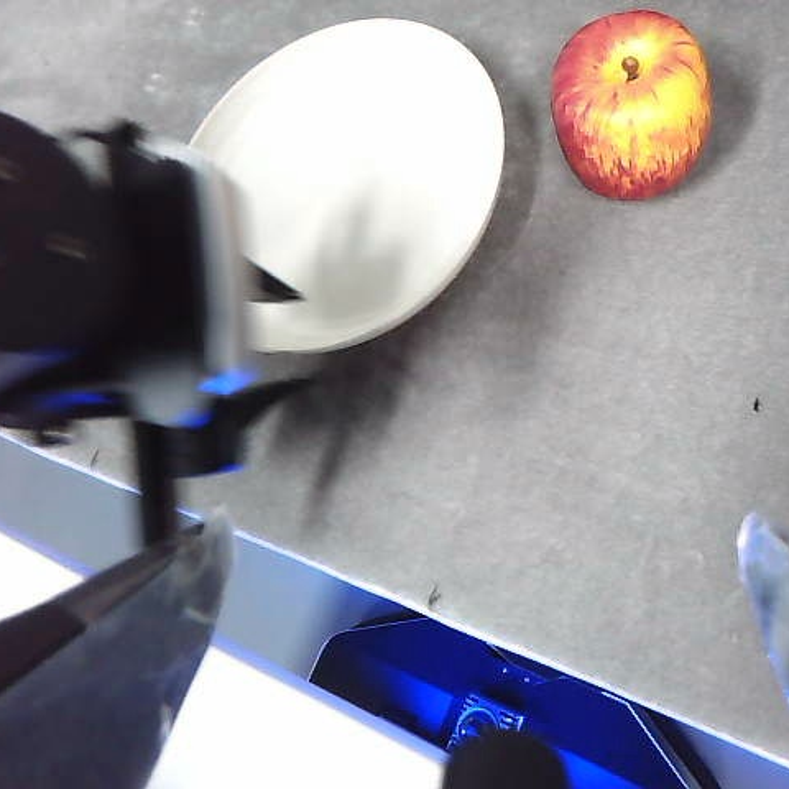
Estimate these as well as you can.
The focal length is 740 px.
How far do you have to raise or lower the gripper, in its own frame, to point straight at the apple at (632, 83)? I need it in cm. 8.0 cm up.
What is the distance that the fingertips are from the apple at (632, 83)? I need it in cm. Approximately 23.7 cm.
